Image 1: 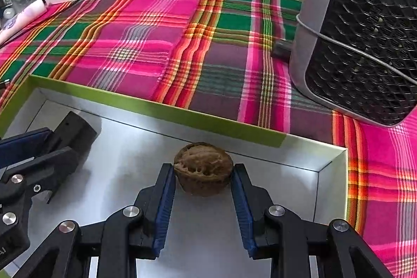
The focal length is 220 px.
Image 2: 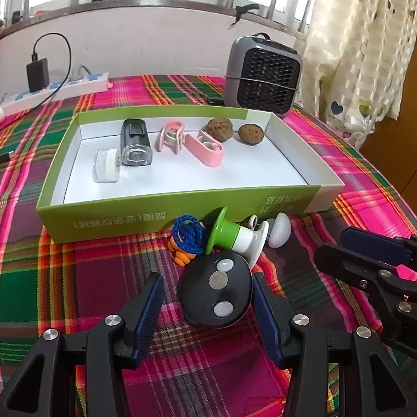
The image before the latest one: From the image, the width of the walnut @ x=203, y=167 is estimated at 3 cm.
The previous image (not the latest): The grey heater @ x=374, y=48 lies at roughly 9 cm from the camera.
